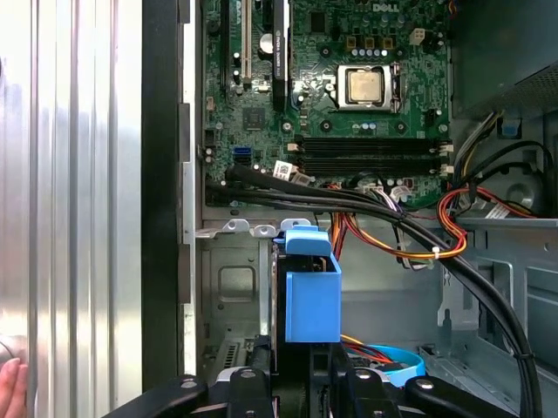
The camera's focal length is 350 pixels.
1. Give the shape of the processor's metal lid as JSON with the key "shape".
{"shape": "square"}
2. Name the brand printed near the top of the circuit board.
Dell
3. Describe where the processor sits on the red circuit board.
The circuit board is green, not red, and the processor sits in a metal-framed socket in its upper part.
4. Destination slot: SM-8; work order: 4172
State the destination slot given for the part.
SM-8
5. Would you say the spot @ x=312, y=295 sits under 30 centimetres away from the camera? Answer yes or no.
yes
